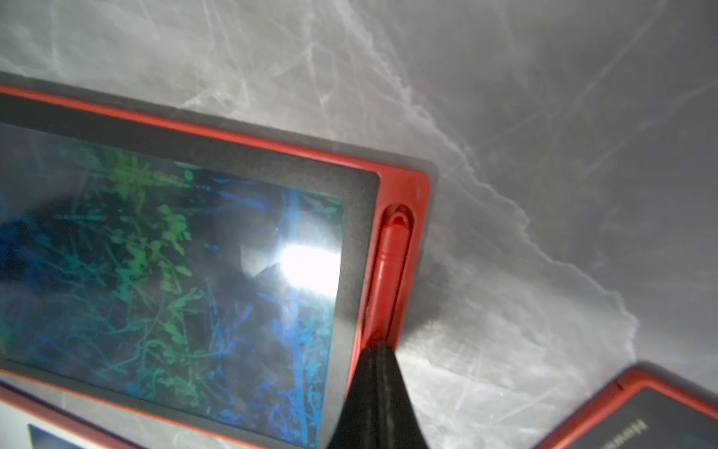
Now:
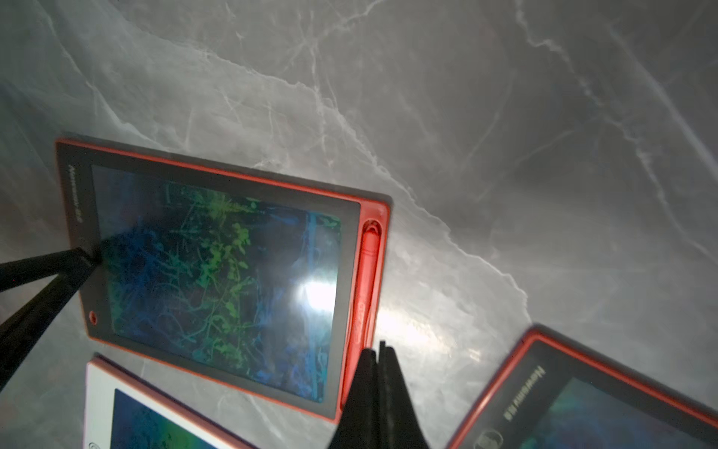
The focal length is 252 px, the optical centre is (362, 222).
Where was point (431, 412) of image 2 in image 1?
out of view
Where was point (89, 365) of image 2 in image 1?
out of view
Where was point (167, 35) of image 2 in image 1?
out of view
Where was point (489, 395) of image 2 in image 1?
[556, 448]
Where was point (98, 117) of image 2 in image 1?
out of view
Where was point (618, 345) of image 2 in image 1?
out of view
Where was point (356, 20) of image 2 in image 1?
out of view
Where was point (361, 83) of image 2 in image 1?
out of view
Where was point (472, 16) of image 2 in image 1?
out of view
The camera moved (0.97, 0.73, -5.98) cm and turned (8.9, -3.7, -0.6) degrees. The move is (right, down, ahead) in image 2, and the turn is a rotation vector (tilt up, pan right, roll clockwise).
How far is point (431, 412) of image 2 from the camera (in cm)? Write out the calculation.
Match in image 1: out of view, so can't triangulate
Depth by eye ≈ 15.4 cm
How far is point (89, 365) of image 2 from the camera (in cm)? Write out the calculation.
Match in image 1: out of view, so can't triangulate
Depth by eye ≈ 20.2 cm
